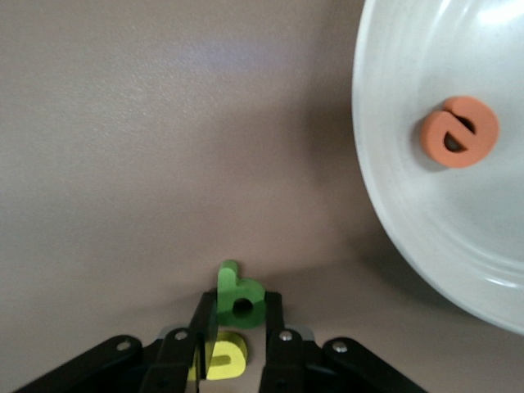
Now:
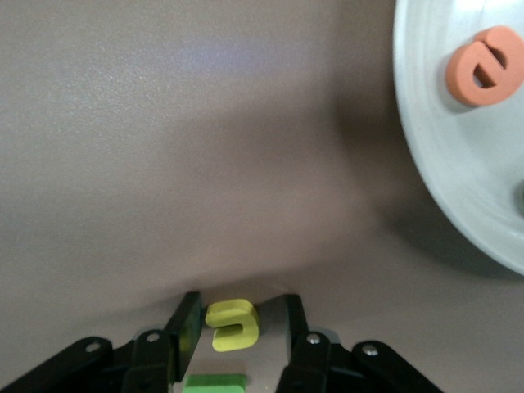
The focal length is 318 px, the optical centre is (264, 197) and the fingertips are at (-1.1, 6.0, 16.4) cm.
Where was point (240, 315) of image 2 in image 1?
[228, 347]
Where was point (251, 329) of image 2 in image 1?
[238, 360]
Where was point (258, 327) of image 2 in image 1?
[245, 359]
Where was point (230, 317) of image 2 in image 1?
[219, 348]
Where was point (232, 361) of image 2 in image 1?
[223, 387]
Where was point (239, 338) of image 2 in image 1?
[227, 368]
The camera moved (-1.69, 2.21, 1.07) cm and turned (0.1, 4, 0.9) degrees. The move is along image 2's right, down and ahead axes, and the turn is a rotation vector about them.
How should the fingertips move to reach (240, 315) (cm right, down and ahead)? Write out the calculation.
Same point in image 1: (228, 347)
Lens distortion: small
Corrected for the turn = (228, 347) rotated by (-0.1, -4, -0.9) degrees = (208, 350)
Parallax in y = 350 - 315 = 35 px
Pixels from centre = 350 - 197 = 153 px
Depth = (focal length * move down - pixels from centre * move ahead) / parallax = (318 * 2.21 - 153 * 1.07) / 35 = (702.78 - 163.71) / 35 = 539.07 / 35 = 15.4 cm
Right of the camera = (x - centre x) * depth / focal length = (240 - 264) * 15.4 / 318 = -1.2 cm
Down from the camera = (y - centre y) * depth / focal length = (315 - 197) * 15.4 / 318 = 5.7 cm
Offset = (right, down, depth) - fingertips = (-1.2, 5.7, 15.4) - (-1.1, 6.0, 16.4) = (-0.1, -0.3, -1.0) cm
Between the fingers? yes
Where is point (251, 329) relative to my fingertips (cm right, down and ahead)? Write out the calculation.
Same point in image 1: (238, 360)
Lens distortion: small
Corrected for the turn = (238, 360) rotated by (-0.1, -4, -0.9) degrees = (218, 363)
Parallax in y = 363 - 329 = 34 px
Pixels from centre = 363 - 197 = 166 px
Depth = (focal length * move down - pixels from centre * move ahead) / parallax = (318 * 2.21 - 166 * 1.07) / 34 = (702.78 - 177.62) / 34 = 525.16 / 34 = 15.4 cm
Right of the camera = (x - centre x) * depth / focal length = (251 - 264) * 15.4 / 318 = -0.6 cm
Down from the camera = (y - centre y) * depth / focal length = (329 - 197) * 15.4 / 318 = 6.4 cm
Offset = (right, down, depth) - fingertips = (-0.6, 6.4, 15.4) - (-1.1, 6.0, 16.4) = (0.5, 0.4, -1.0) cm
Between the fingers? yes
